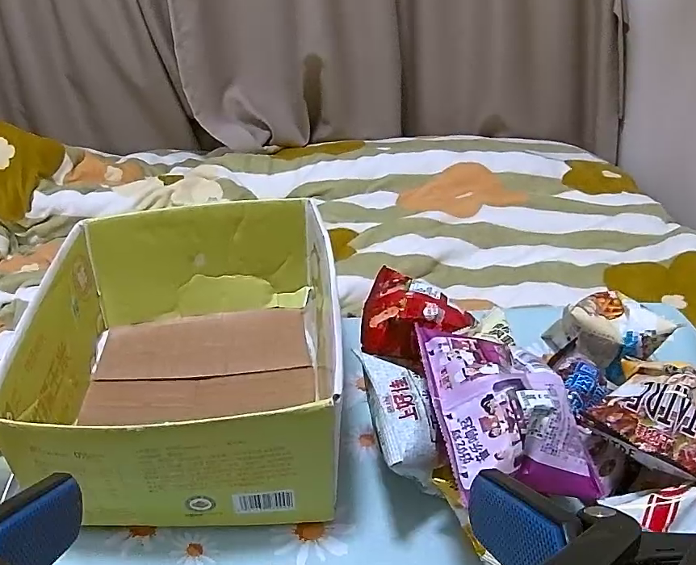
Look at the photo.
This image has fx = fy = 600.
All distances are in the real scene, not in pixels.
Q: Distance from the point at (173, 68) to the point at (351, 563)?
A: Estimated: 141.8 centimetres.
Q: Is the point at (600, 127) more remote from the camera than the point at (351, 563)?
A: Yes
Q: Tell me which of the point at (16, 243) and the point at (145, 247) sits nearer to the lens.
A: The point at (145, 247) is closer to the camera.
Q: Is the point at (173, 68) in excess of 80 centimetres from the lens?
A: Yes
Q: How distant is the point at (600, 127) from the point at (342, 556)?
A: I get 159.4 centimetres.
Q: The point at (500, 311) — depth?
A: Approximately 51.7 centimetres.
